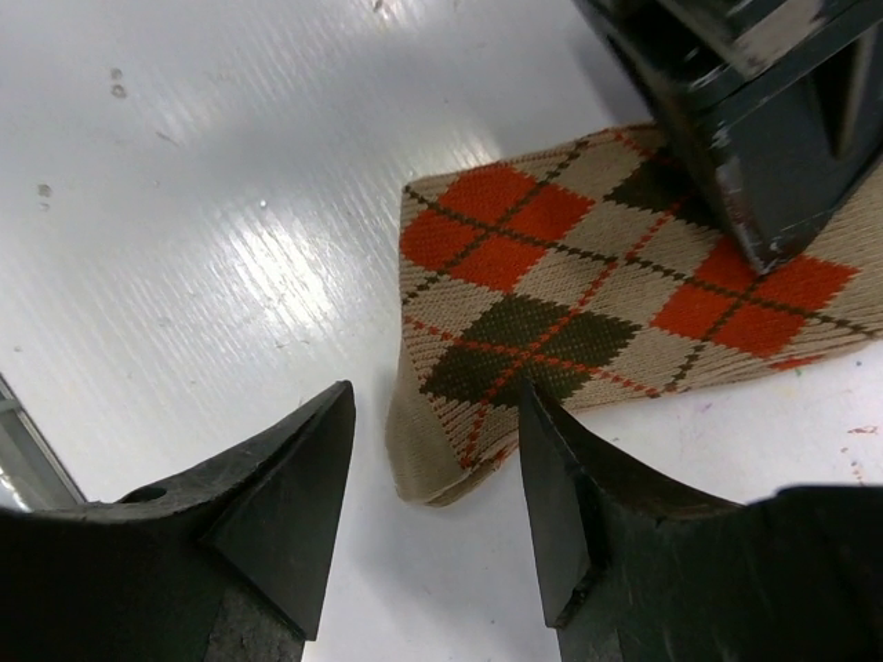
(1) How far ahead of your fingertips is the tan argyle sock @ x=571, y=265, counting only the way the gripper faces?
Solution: 0.031 meters.
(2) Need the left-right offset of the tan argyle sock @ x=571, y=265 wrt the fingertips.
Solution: Right 0.039 meters.
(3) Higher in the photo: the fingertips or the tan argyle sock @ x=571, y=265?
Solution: The tan argyle sock @ x=571, y=265.
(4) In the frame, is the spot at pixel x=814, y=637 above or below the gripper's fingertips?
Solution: Below.
